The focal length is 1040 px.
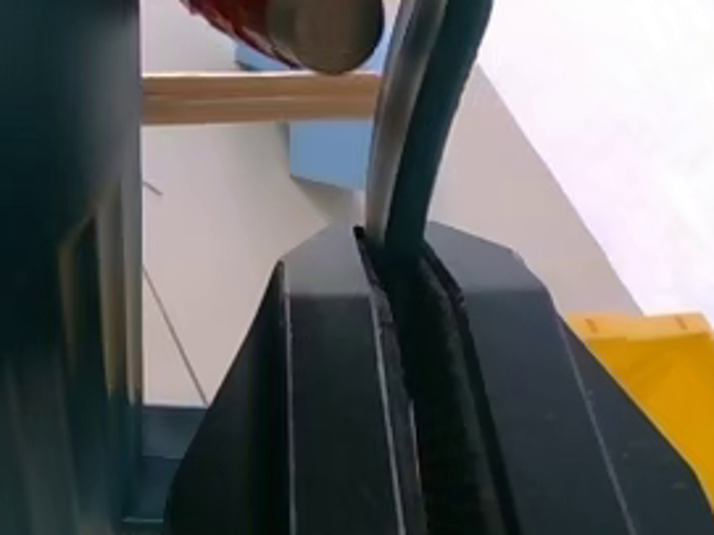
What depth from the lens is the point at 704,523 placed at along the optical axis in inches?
2.55

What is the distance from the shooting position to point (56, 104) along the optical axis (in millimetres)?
69

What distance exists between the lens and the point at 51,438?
0.083 m

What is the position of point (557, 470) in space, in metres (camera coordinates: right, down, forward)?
(0.012, 0.012, 0.065)

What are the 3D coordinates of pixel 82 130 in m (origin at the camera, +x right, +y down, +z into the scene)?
(-0.019, -0.010, 0.071)

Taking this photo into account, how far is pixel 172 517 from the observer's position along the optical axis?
0.217ft

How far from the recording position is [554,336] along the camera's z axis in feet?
0.243

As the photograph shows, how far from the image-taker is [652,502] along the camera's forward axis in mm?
64

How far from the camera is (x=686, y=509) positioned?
6.5 centimetres

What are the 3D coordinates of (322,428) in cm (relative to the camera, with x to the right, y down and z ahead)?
(-0.2, 1.0, 6.6)

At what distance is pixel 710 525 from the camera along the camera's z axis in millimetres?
65

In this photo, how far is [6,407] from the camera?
7.6cm
